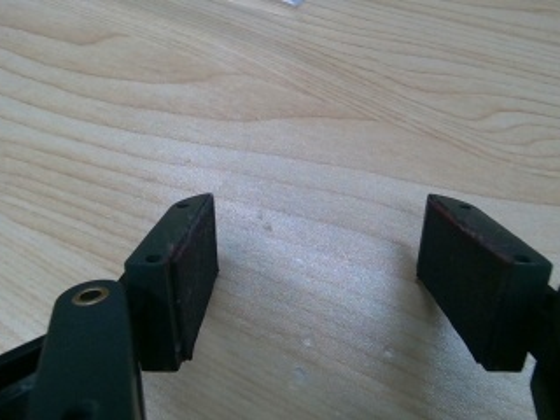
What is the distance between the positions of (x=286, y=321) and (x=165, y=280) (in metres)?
0.05

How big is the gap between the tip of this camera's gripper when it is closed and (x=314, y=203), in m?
0.01

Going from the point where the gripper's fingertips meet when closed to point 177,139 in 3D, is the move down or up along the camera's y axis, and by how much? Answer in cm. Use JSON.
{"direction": "up", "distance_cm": 2.8}

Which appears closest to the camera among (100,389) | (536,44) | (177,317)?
(100,389)

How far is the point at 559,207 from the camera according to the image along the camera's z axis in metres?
0.12

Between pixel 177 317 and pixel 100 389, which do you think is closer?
pixel 100 389

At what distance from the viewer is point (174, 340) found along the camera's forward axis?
0.07 metres

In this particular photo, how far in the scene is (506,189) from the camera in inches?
4.77

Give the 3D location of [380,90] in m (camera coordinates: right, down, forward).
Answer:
(0.038, -0.045, 0.142)

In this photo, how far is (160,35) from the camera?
157 millimetres

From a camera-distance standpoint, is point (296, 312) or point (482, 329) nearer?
point (482, 329)

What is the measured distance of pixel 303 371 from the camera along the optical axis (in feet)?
0.31

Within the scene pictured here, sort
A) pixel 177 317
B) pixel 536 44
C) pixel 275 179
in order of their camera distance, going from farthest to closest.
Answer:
pixel 536 44, pixel 275 179, pixel 177 317

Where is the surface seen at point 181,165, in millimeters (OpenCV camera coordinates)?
(-33, -15, 126)

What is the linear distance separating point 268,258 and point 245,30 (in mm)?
103

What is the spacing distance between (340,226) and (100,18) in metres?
0.14

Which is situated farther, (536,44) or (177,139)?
(536,44)

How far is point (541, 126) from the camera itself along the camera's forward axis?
13.4 centimetres

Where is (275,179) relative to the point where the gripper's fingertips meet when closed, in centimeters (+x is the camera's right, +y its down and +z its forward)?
(-1.2, -1.4, 1.3)

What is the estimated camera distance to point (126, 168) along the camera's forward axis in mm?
125

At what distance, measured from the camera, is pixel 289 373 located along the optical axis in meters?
0.10

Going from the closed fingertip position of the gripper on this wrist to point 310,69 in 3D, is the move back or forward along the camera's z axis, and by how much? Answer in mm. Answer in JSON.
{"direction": "forward", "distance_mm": 38}

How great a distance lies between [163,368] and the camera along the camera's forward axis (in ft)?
0.23

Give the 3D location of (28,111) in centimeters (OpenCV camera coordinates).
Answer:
(-9.2, -3.6, 13.8)

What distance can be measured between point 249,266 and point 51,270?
0.187 feet

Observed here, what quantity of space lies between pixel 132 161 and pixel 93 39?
6.8 cm

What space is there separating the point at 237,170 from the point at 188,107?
34 millimetres
